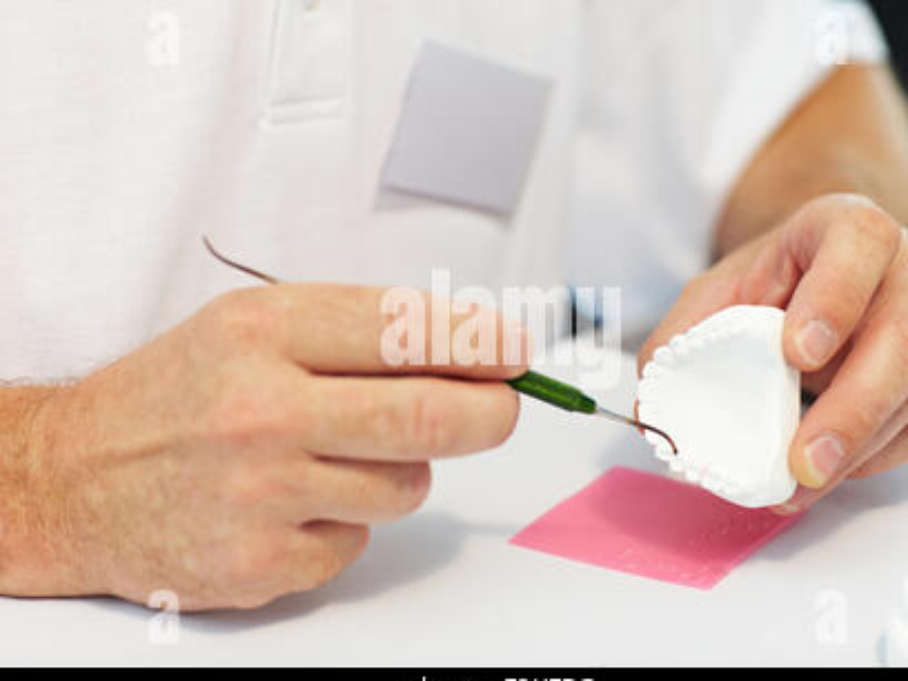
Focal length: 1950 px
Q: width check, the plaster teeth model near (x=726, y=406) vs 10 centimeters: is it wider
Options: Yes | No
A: No
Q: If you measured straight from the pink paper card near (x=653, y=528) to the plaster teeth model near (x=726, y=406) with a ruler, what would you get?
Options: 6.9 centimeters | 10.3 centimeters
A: 6.9 centimeters
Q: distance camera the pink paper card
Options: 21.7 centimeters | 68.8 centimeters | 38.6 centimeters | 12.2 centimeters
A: 68.8 centimeters
